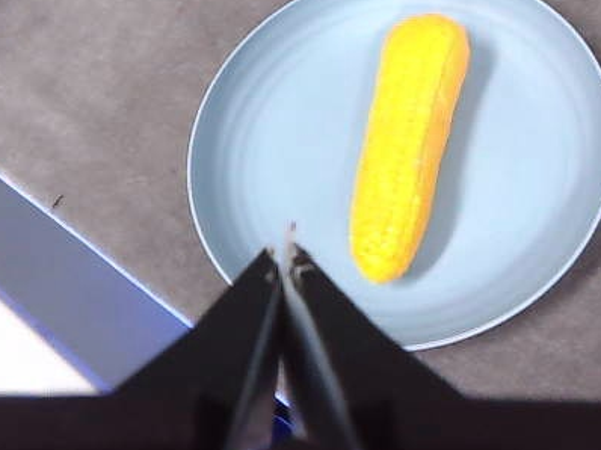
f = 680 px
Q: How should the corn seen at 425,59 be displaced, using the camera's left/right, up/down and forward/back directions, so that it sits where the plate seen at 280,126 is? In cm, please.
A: Left 6.7 cm, then down 3.0 cm, then forward 4.9 cm.
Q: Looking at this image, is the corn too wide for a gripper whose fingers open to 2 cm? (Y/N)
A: Y.
